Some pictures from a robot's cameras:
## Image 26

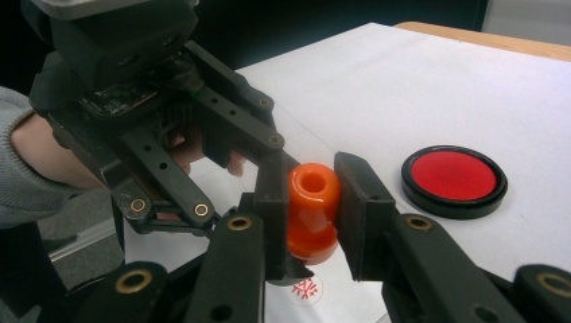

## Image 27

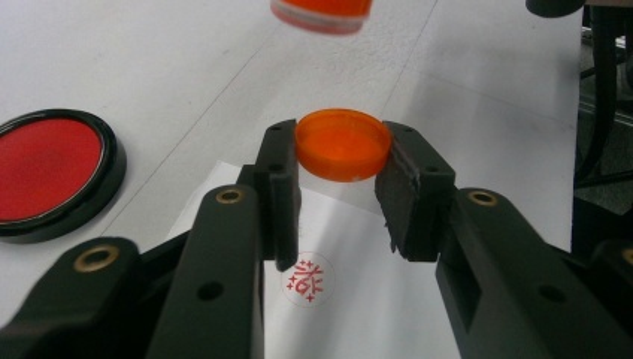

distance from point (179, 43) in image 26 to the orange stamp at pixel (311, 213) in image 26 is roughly 3.5 inches
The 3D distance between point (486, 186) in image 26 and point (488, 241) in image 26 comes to 1.6 inches.
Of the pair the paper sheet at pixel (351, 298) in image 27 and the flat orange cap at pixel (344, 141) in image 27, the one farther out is the paper sheet.
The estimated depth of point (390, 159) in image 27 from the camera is 3.3 inches.
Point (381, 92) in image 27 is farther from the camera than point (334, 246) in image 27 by 2.0 inches.
